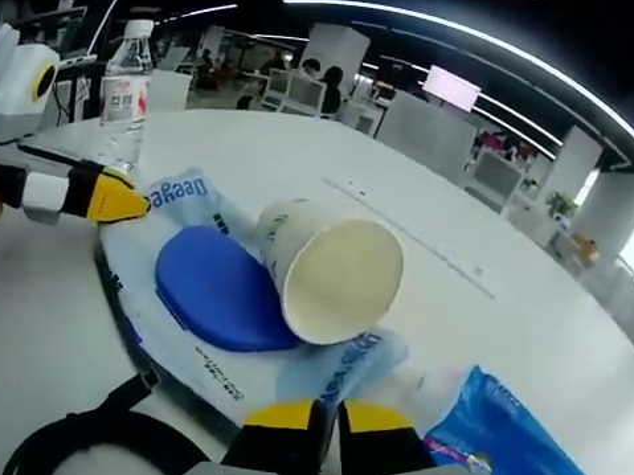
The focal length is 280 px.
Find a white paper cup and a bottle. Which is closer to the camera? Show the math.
White paper cup: at (335, 265), depth ≈ 13.1 cm
Bottle: at (111, 131), depth ≈ 20.1 cm
Depths: 13.1 < 20.1
Closer to the camera: white paper cup
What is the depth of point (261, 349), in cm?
14.1
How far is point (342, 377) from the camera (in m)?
0.142
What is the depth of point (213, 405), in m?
0.101
